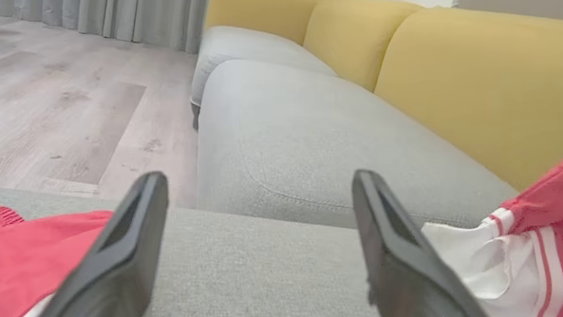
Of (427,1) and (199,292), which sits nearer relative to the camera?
(199,292)

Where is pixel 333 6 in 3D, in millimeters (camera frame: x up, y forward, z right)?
(790, 2404, 269)

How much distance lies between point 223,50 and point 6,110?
822 mm

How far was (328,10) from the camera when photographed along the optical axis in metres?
2.423

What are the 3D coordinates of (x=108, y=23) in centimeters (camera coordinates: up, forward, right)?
(101.9, 340.2, -129.8)

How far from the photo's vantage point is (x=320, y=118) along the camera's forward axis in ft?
3.162

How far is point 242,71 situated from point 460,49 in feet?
1.987

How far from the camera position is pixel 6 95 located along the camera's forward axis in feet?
5.631

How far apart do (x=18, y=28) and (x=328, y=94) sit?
2.619 m

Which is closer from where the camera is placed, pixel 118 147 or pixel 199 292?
pixel 199 292

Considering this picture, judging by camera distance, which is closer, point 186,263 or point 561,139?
point 186,263

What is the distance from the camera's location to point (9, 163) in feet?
4.007

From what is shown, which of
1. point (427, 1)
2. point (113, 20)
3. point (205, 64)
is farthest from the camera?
point (113, 20)

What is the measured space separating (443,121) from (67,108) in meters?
1.344

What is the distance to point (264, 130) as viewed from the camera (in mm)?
842

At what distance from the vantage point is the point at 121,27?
342.2 cm

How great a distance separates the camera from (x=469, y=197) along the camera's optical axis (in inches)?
29.58

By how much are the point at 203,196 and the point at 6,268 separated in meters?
0.548

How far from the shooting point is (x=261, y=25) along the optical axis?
2754 mm

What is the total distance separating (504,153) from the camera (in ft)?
3.301

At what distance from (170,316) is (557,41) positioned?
3.254ft

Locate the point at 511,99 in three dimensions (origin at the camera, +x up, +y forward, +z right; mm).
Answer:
(129, 1027, 498)

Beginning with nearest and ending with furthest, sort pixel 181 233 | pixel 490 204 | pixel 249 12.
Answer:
pixel 181 233, pixel 490 204, pixel 249 12
